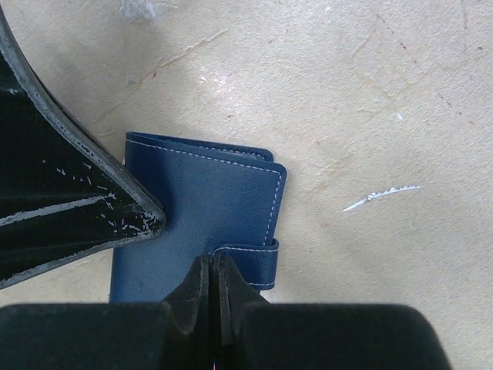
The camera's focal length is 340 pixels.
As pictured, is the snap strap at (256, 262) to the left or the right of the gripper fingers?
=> Right.
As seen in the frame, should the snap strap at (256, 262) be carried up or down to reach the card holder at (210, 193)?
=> Up.
